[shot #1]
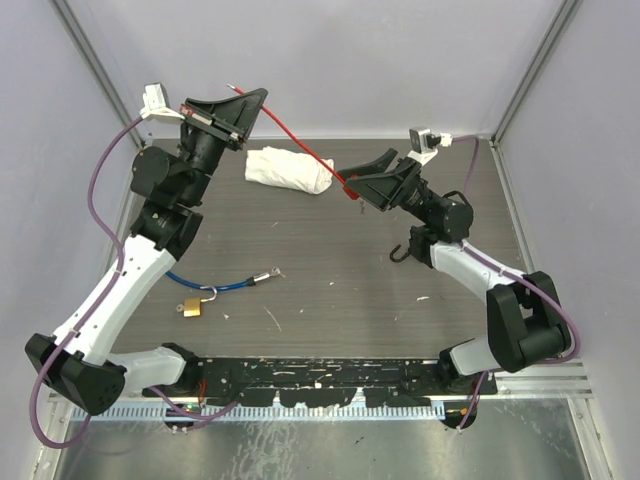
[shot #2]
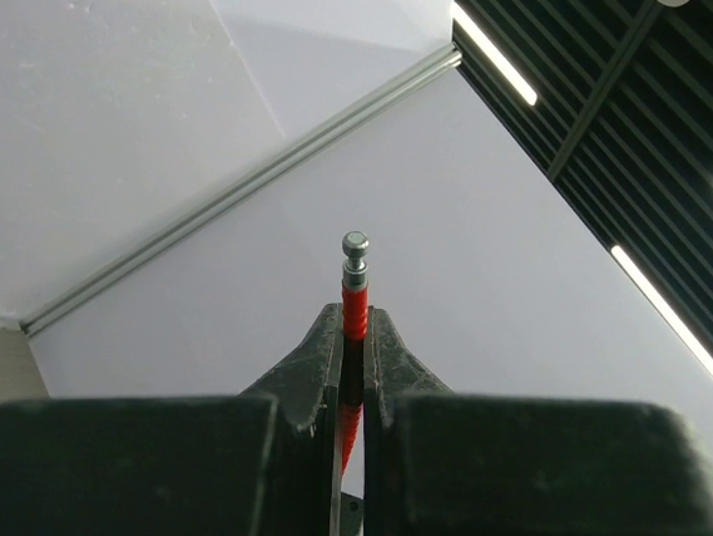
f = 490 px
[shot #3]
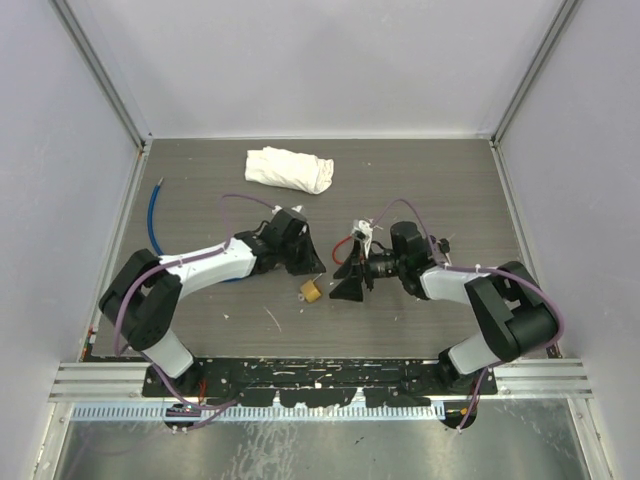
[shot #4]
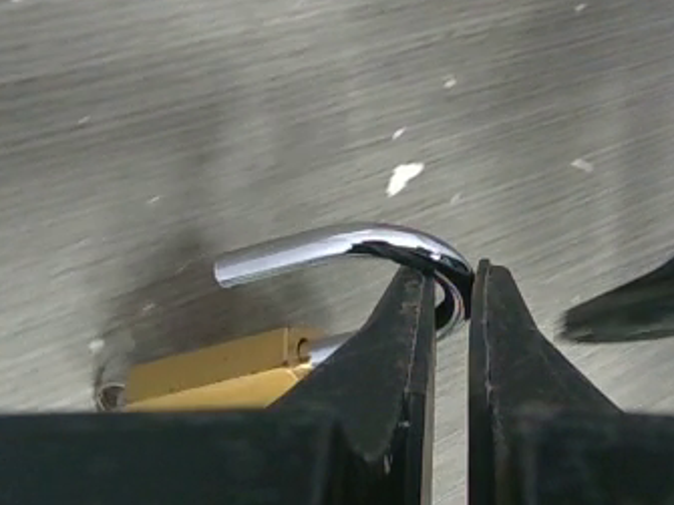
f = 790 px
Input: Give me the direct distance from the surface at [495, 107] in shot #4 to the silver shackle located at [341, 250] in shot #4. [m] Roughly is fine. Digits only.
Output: 0.1
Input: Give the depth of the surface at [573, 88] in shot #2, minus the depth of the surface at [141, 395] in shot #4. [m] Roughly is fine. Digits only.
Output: 2.5
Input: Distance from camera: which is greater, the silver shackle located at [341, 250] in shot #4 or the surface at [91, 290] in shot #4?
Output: surface at [91, 290] in shot #4
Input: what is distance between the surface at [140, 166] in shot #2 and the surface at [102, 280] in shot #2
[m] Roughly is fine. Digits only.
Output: 0.3
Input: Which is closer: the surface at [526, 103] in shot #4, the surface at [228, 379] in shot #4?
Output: surface at [228, 379] in shot #4
